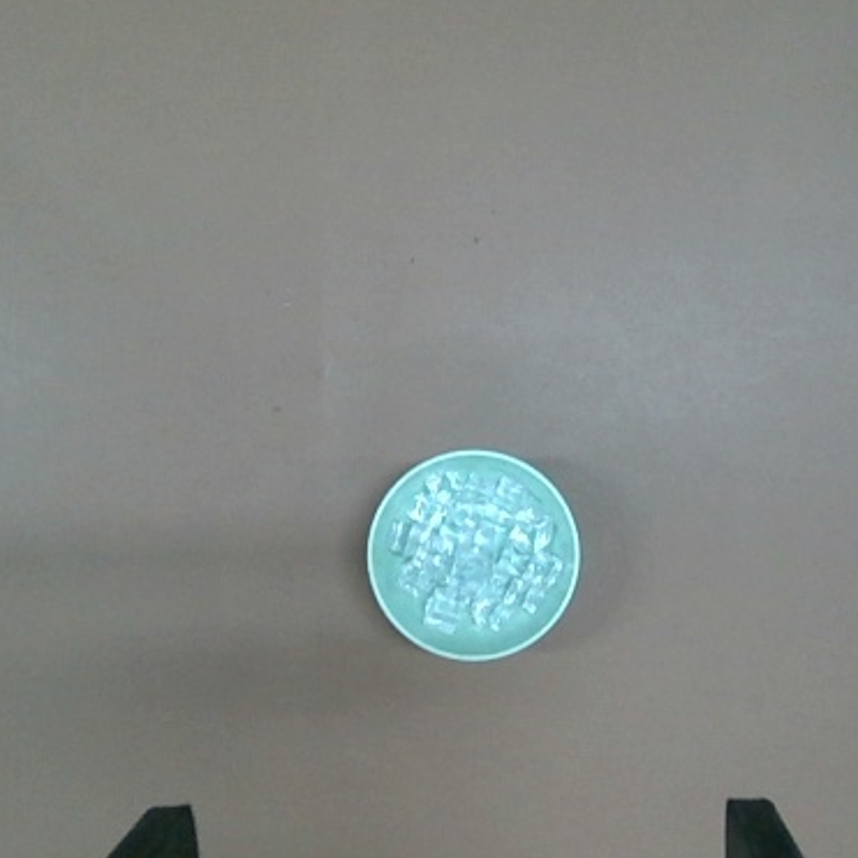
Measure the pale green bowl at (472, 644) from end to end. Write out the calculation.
True size ≈ 13.6 cm
Edges: (368, 556), (579, 556)
Size in the image = 579 − 368 = 211 px
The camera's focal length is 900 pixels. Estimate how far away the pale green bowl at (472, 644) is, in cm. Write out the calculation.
Depth = focal length × true size ÷ size in the image = 900 × 13.6 ÷ 211 = 58.0 cm
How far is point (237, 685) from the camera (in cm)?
62.5
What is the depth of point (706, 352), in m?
0.615
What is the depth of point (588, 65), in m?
0.599
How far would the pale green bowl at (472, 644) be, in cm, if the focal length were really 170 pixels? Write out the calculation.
Depth = focal length × true size ÷ size in the image = 170 × 13.6 ÷ 211 = 11.0 cm
